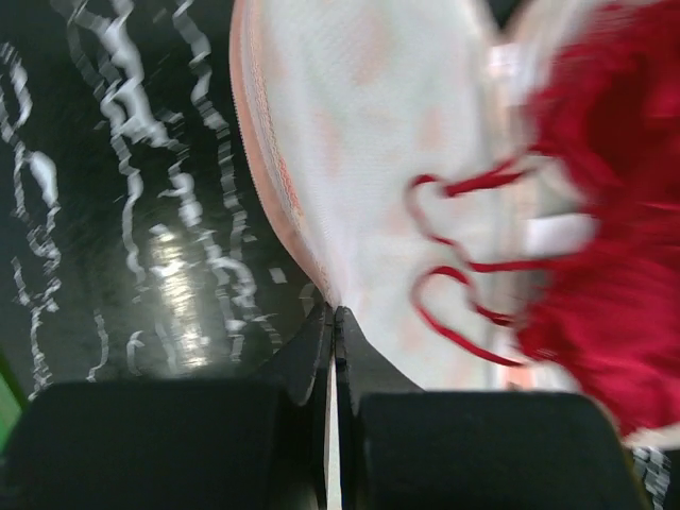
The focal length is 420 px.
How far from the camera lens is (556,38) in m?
0.224

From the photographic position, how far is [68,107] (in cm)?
21.0

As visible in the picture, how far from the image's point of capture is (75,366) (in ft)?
0.774

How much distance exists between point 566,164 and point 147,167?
0.236 meters

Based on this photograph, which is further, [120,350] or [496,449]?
[120,350]

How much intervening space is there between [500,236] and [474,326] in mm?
61

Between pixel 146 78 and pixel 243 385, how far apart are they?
0.748 feet

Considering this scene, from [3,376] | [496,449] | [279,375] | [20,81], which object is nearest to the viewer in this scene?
[496,449]

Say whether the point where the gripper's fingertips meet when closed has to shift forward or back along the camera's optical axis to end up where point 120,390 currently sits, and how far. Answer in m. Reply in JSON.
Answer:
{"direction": "back", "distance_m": 0.116}

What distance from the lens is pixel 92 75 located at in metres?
0.209

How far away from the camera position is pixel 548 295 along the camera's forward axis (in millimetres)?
248

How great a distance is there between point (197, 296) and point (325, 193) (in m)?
0.095

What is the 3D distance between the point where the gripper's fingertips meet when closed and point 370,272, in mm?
105

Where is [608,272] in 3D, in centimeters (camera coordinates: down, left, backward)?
(0.8, -15.5, -23.8)

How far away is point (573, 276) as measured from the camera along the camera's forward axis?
24.4 centimetres

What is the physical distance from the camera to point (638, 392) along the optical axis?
25.1 centimetres

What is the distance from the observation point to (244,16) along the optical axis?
20.9 cm

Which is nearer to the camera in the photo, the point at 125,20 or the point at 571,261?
the point at 125,20

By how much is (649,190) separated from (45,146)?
328 millimetres

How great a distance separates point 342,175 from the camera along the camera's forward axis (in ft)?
0.776

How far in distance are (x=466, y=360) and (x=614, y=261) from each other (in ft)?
0.347

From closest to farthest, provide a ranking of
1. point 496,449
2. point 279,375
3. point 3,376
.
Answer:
point 496,449 → point 279,375 → point 3,376

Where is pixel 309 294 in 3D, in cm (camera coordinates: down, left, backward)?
(2.2, 1.9, -25.2)

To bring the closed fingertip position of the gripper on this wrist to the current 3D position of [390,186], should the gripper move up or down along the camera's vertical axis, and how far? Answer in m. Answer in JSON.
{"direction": "up", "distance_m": 0.062}

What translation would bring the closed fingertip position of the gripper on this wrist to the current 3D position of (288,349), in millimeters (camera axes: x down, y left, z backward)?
(2, 11, 52)

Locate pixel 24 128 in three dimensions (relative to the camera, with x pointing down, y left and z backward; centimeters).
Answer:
(-6.7, 16.2, -20.9)

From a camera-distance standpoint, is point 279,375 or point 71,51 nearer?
point 279,375
